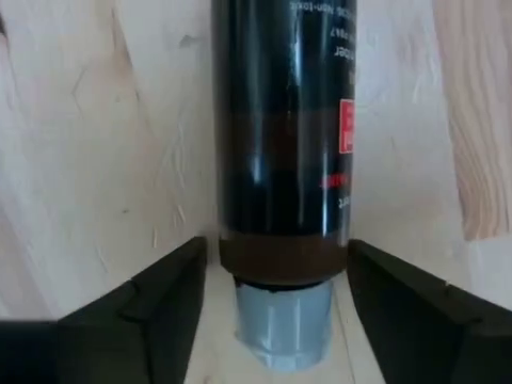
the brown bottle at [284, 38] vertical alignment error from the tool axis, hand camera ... up 6.1 cm
